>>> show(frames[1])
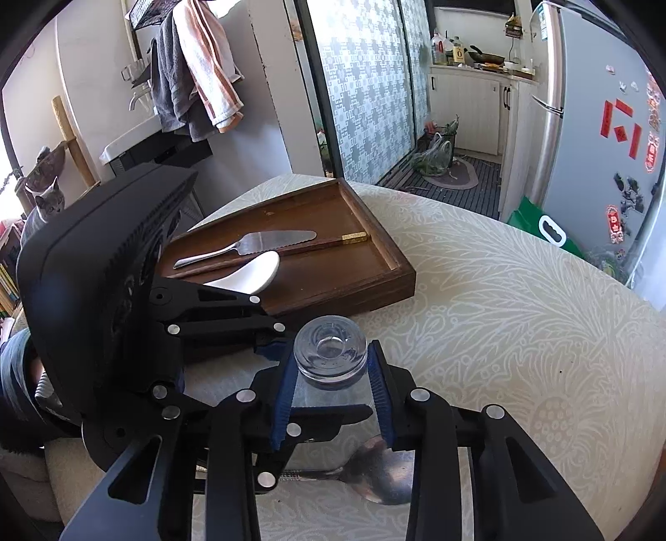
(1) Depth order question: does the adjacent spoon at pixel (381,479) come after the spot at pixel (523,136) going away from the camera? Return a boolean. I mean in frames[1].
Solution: false
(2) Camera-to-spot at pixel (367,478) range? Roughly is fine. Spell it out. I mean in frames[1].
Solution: one hundred five millimetres
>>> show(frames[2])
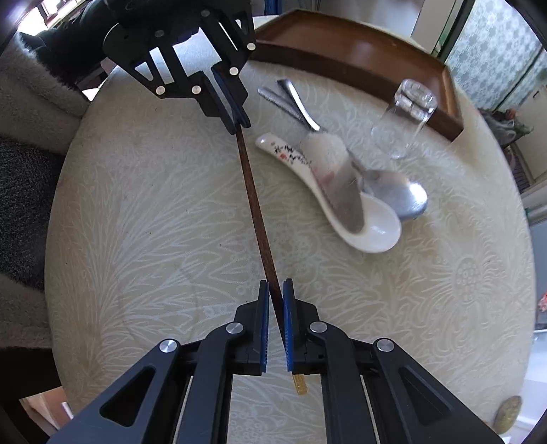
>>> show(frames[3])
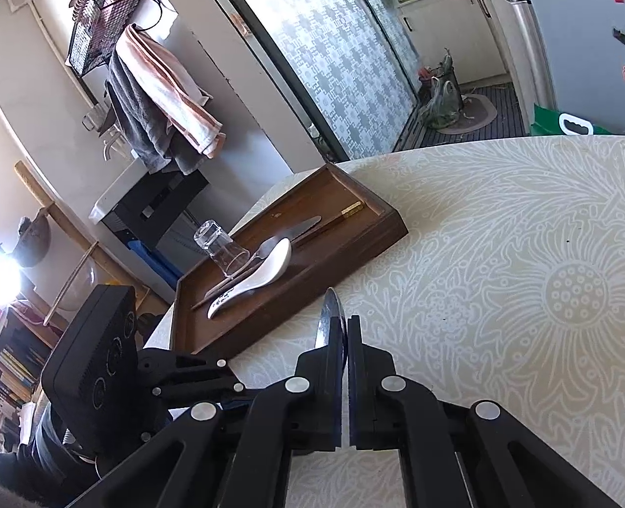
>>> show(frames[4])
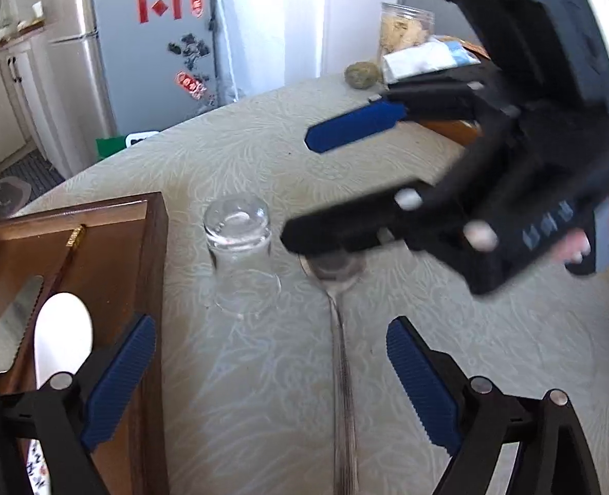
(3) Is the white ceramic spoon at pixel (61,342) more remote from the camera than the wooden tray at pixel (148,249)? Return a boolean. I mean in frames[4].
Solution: false
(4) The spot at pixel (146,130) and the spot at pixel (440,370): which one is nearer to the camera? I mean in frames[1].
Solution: the spot at pixel (440,370)
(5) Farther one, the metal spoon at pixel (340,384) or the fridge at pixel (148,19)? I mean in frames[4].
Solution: the fridge
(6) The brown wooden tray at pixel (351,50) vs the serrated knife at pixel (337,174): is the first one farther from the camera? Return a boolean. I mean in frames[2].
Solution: true
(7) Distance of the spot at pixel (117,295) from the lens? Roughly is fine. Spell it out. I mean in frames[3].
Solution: one hundred fifty millimetres
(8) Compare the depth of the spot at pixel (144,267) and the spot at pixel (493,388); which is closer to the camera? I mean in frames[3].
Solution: the spot at pixel (493,388)
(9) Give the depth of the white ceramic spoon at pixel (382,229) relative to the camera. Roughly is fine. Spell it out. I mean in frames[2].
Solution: one hundred thirty millimetres
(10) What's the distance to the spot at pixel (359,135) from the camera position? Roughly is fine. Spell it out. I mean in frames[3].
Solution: one thousand eighty-seven millimetres
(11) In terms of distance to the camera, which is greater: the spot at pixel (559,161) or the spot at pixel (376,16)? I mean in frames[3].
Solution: the spot at pixel (376,16)
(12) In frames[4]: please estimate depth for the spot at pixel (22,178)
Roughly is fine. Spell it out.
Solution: one thousand one hundred twenty-four millimetres
